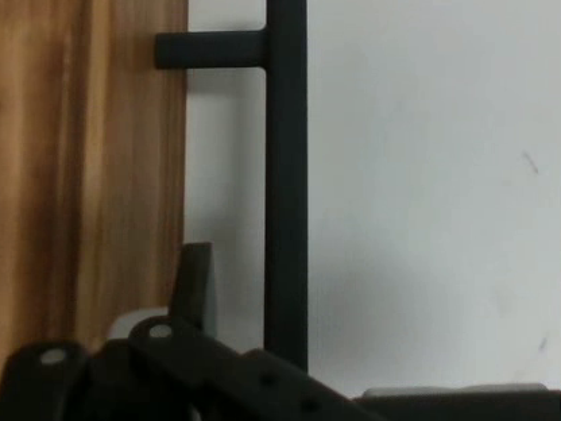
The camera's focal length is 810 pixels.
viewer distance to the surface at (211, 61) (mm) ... 288
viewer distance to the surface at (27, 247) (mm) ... 214
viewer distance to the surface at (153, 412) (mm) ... 130
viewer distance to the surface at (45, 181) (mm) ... 218
